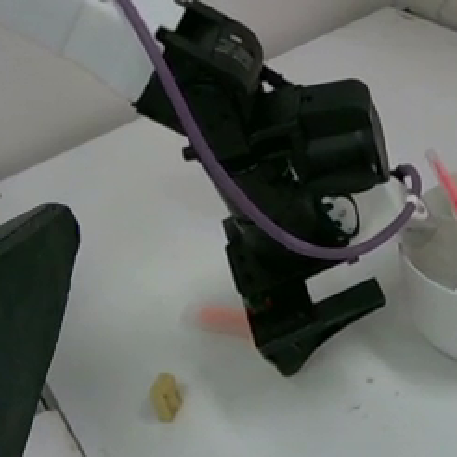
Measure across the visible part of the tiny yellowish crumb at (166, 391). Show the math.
Physical size ≈ 3.7 cm
Edge pixels: (166, 374), (166, 420)
Size in the image = 420 − 374 = 46 px
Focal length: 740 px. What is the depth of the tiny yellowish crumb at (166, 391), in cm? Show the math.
Depth = focal length × physical size ÷ size in the image = 740 × 3.7 ÷ 46 = 59.5 cm
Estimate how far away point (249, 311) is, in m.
0.541
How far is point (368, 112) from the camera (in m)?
0.464
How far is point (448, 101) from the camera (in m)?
0.914
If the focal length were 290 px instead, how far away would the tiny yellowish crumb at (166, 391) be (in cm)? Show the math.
Depth = focal length × physical size ÷ size in the image = 290 × 3.7 ÷ 46 = 23.3 cm
